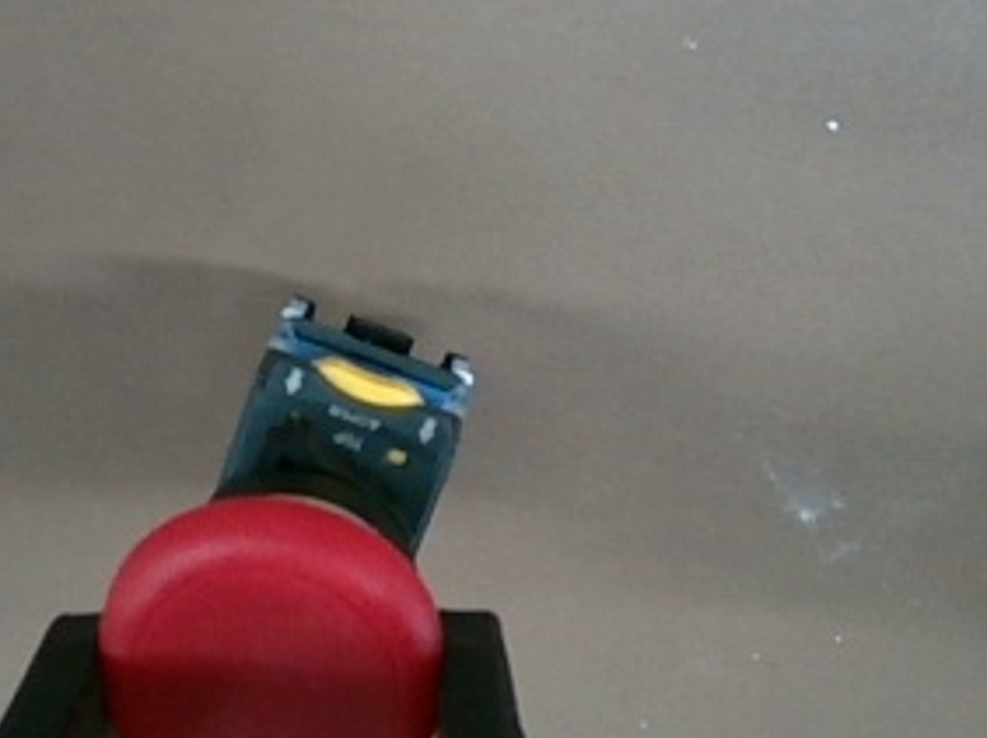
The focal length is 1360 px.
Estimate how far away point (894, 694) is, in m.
0.261
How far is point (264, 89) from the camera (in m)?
0.224
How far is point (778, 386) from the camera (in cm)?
24.1
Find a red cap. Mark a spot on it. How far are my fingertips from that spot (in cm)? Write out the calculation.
Where the fingertips would meet: at (275, 692), depth ≈ 16.4 cm
Red cap: at (267, 627), depth ≈ 14.7 cm
Ahead = object depth - fingertip depth = 14.7 - 16.4 = -1.7 cm
Right of the fingertips ≈ 0.0 cm
Down from the fingertips ≈ -1.4 cm
Total distance = √(ahead² + right² + down²) = √((-1.7)² + 0.0² + (-1.4)²) = 2.2 cm
